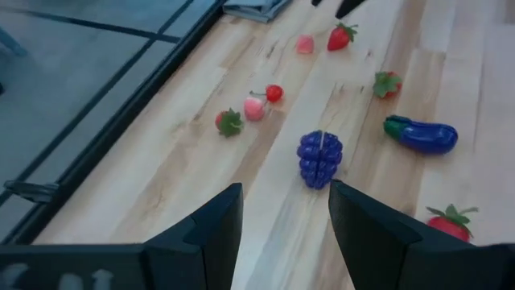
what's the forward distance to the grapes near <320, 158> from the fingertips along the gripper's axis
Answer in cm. 16.0 cm
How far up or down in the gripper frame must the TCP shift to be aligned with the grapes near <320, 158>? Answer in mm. down: 50 mm
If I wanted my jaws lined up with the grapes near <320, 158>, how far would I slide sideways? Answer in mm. right: 53 mm
